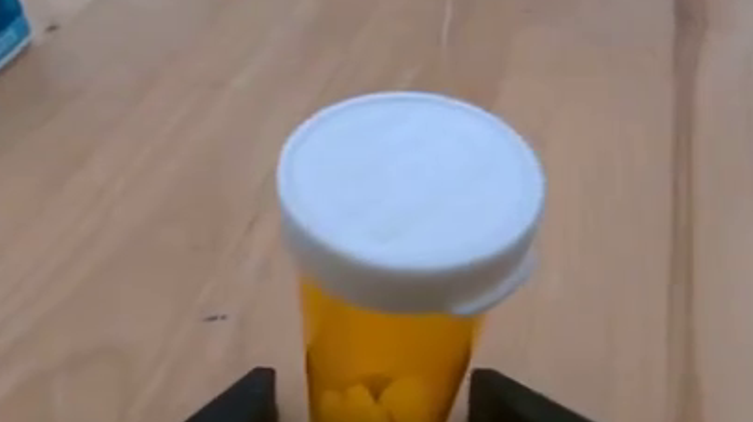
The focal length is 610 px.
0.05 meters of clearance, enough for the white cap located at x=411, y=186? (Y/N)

Y

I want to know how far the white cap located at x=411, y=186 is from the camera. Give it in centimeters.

5.6 centimeters.

